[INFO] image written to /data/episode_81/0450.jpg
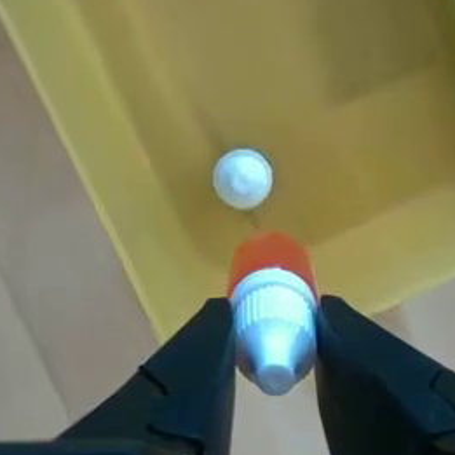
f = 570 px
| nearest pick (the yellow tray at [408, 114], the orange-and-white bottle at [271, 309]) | the orange-and-white bottle |
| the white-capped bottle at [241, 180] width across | 2.0 cm |
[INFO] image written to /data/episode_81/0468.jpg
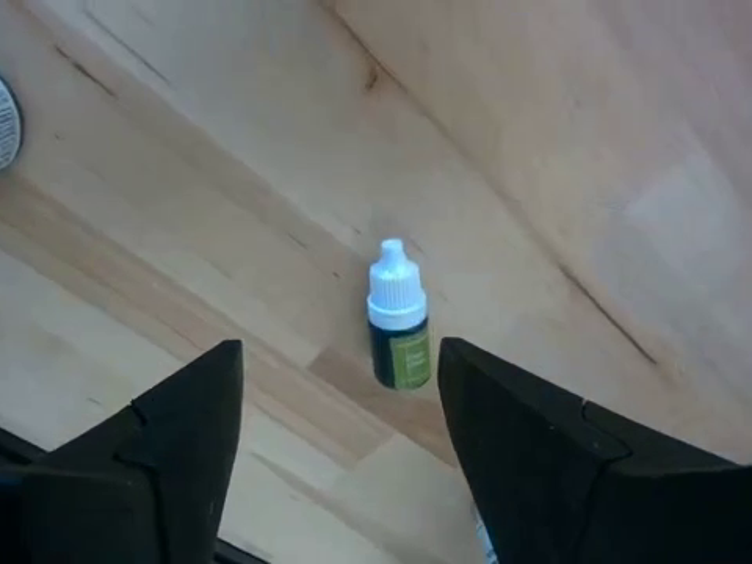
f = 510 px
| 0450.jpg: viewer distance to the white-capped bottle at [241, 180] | 19.0 cm |
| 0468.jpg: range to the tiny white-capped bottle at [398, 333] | 15.3 cm |
